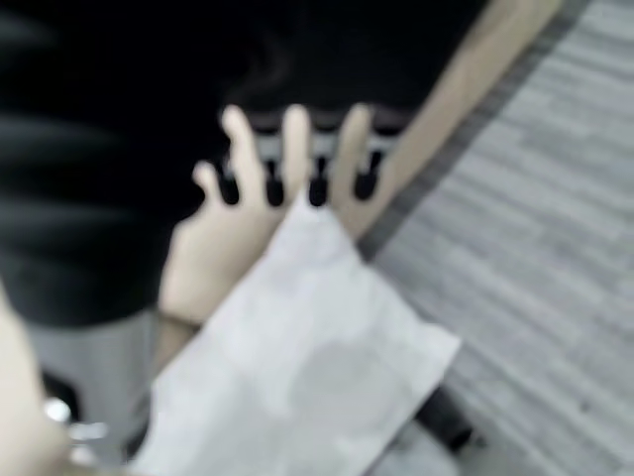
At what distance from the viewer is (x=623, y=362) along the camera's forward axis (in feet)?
1.526

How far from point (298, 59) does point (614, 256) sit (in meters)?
0.703

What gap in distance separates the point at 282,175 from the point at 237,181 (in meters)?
0.023

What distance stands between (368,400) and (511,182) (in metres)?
0.523

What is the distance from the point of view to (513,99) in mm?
703

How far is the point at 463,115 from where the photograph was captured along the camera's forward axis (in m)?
0.723

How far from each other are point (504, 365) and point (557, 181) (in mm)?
372

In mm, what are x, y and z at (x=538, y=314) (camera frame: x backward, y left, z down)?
(-527, -397, 104)

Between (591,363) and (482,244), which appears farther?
(482,244)

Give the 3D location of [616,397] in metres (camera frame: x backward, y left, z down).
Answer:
(-0.451, -0.461, 0.211)

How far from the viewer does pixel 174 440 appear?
0.352m

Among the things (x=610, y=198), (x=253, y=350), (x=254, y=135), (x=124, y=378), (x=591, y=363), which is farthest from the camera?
(x=610, y=198)

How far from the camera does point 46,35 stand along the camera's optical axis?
4.3 cm

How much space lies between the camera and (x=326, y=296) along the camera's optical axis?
380 mm

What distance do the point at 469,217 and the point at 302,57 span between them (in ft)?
2.156

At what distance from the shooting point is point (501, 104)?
0.708m

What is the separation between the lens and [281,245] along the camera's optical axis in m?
0.407

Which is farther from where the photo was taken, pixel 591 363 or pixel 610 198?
pixel 610 198

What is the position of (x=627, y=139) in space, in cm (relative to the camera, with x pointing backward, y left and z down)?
(-59.1, -62.5, -21.9)

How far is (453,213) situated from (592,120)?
1.102ft

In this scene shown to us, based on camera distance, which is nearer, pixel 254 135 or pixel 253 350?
pixel 254 135

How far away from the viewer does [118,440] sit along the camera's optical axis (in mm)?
96

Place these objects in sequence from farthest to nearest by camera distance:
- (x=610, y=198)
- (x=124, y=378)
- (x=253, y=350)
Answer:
1. (x=610, y=198)
2. (x=253, y=350)
3. (x=124, y=378)
